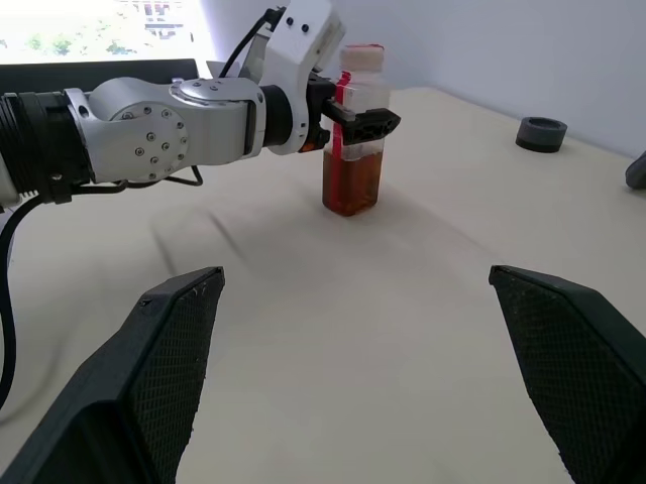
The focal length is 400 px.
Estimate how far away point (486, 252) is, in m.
0.358
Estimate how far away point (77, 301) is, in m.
0.293
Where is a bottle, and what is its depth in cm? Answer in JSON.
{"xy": [350, 166], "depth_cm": 37.0}
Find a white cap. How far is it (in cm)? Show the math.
Location: (366, 55)
Edge pixels: (340, 57), (384, 57)
Apparent size = 384 - 340 = 44 px
Real size: about 3.8 cm
Distance from the camera = focal length * real size / apparent size = 400 * 3.8 / 44 = 34.5 cm
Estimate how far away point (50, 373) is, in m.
0.244
